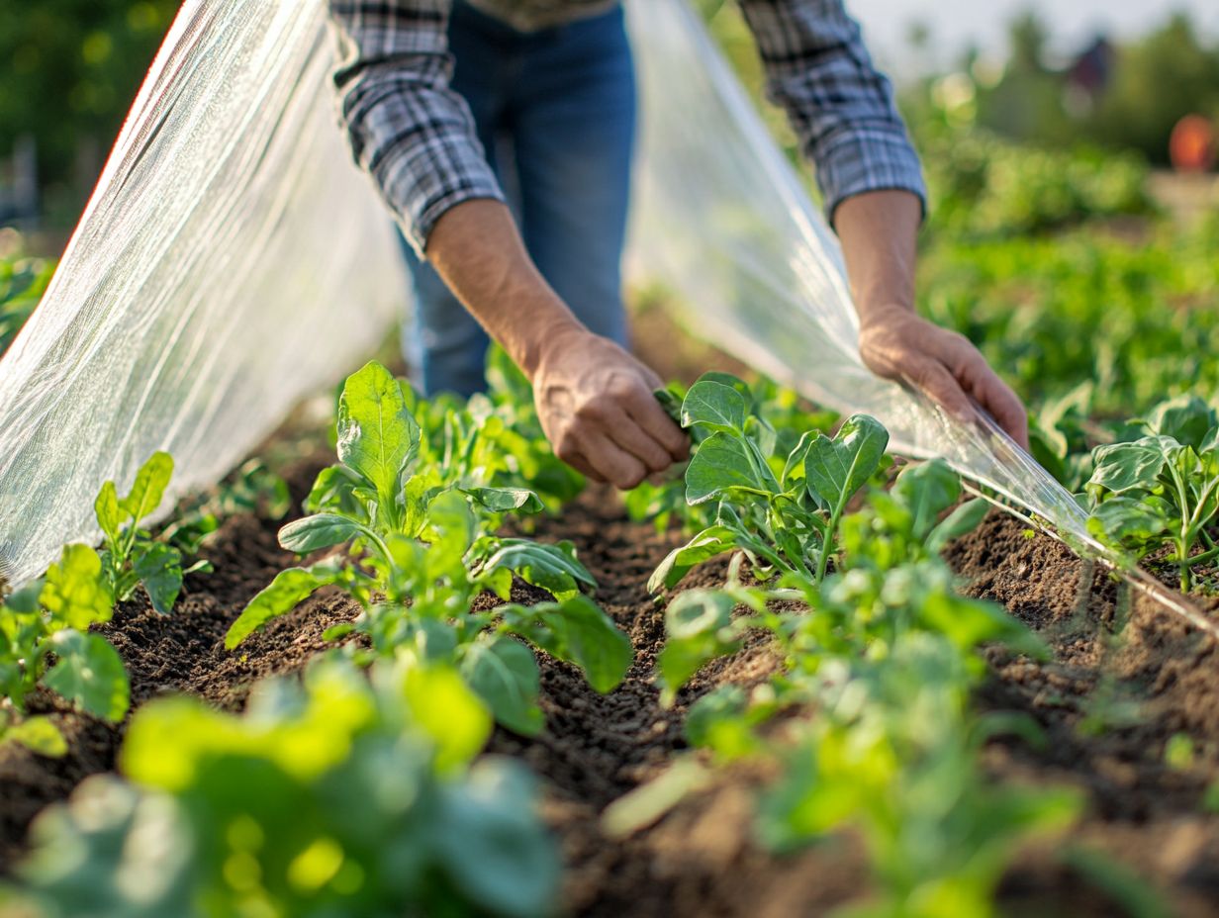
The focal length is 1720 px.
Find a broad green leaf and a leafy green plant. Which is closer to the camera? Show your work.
Broad green leaf: pixel (377, 429), depth ≈ 143.6 cm
Leafy green plant: pixel (437, 561), depth ≈ 126.7 cm
Depths: 126.7 < 143.6
Answer: leafy green plant
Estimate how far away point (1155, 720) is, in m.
1.203
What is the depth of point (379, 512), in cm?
144.4
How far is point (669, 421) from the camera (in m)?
1.534
